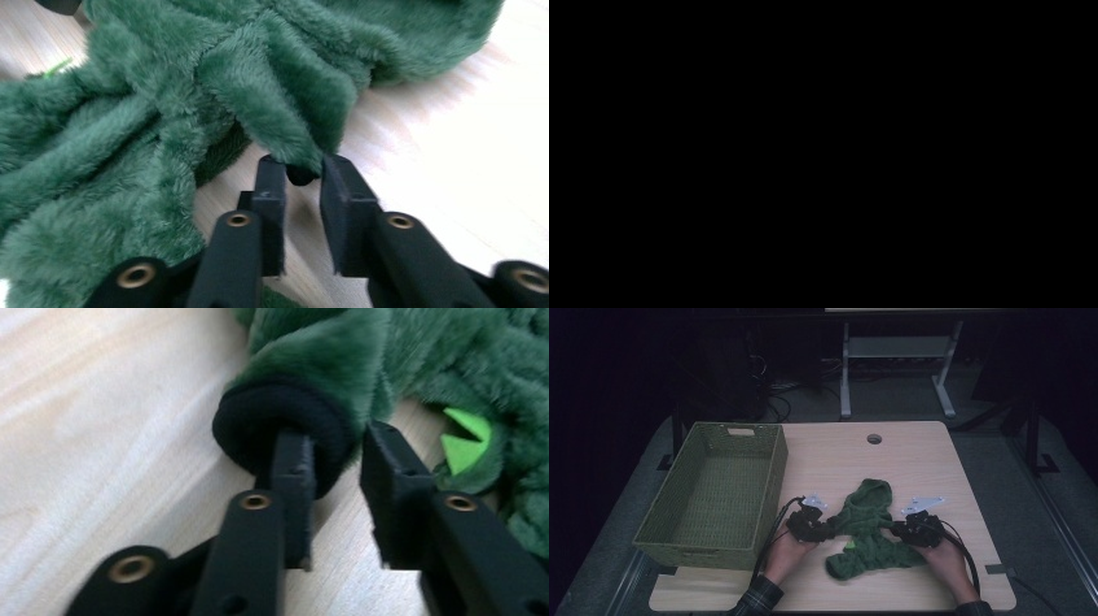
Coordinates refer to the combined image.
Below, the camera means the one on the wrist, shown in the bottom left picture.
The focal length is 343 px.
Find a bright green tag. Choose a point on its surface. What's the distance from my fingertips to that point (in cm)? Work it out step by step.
Where the fingertips would meet: pixel (335, 450), depth ≈ 11.4 cm
Bright green tag: pixel (464, 445), depth ≈ 12.2 cm
Ahead = object depth - fingertip depth = 12.2 - 11.4 = 0.8 cm
Right of the fingertips ≈ 4.7 cm
Down from the fingertips ≈ -0.1 cm
Total distance = sqrt(ahead^2 + right^2 + down^2) = sqrt(0.8^2 + 4.7^2 + (-0.1)^2) = 4.8 cm
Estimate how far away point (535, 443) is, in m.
0.13
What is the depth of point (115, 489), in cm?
10.8
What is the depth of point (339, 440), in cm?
9.3
